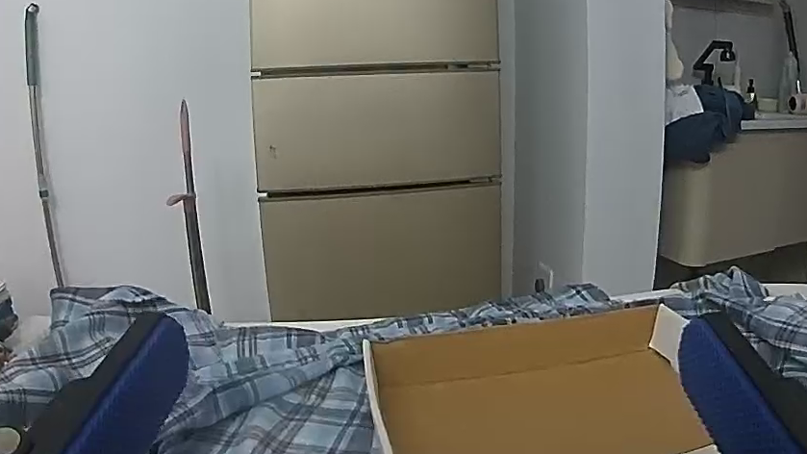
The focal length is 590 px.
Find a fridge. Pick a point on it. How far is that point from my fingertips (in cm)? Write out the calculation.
Where the fingertips would meet: at (434, 298), depth ≈ 13.1 cm
Fridge: at (374, 35), depth ≈ 118.7 cm
Forward = object depth − fingertip depth = 118.7 − 13.1 = 105.6 cm
Right of the fingertips ≈ -12.4 cm
Down from the fingertips ≈ -25.6 cm
Total distance = √(forward² + right² + down²) = √(105.6² + (-12.4)² + (-25.6)²) = 109.4 cm
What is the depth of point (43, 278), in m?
1.496
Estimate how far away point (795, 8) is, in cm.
201.1
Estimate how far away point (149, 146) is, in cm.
155.1
